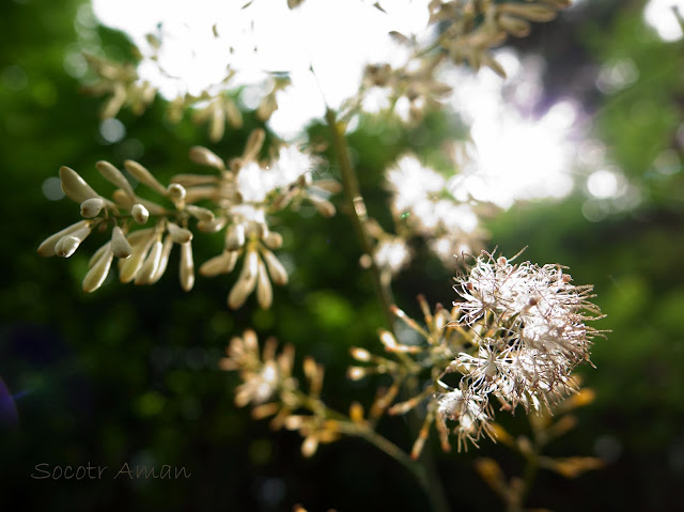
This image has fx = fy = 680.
Q: distance between the flowering stem near x=357, y=212 and the white flower cluster near x=523, y=330? Reply in plain English. The actual distance between the flowering stem near x=357, y=212 and the white flower cluster near x=523, y=330 is close to 52 millimeters.
Is the white flower cluster near x=523, y=330 at less than 60 millimeters from the camera? No
What is the distance between the camera and the seed pod near x=56, y=237? Reply in plain English. The camera is separated from the seed pod near x=56, y=237 by 100 millimeters.
Is the flowering stem near x=357, y=212 or is the cluster of flower buds near x=173, y=220 the farther one from the camera? Reply in plain English. Given the flowering stem near x=357, y=212 and the cluster of flower buds near x=173, y=220, the farther one from the lens is the flowering stem.
Need depth of the spot at x=468, y=165 from the camera. Reply in plain English. Along the camera's viewing axis, the spot at x=468, y=165 is 158 millimeters out.
Based on this photo, what's the distance between the spot at x=468, y=165 and the cluster of flower buds near x=173, y=220? Reply in plain English. Between the spot at x=468, y=165 and the cluster of flower buds near x=173, y=220, the distance is 74 millimeters.
